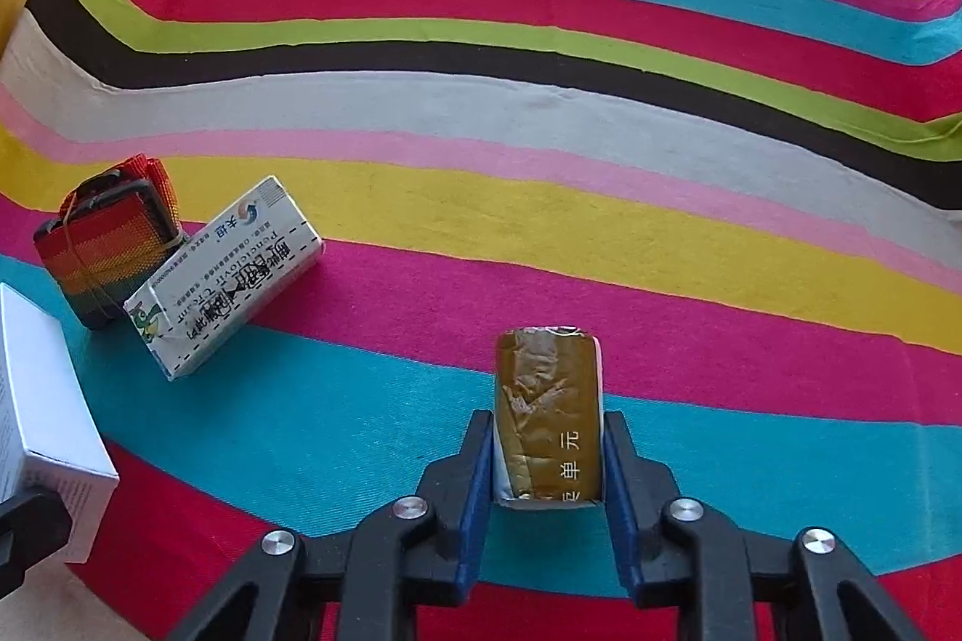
Q1. How wide must the gripper open to fit around the small gold packet? No need to be exact. Use a full sentence.
A1. The span of the small gold packet from edge to edge is 3 cm.

Q2. Which is the far one, the medicine box or the round table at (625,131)? Use a full sentence.
A2. Between the medicine box and the round table, the more distant from the lens is the round table.

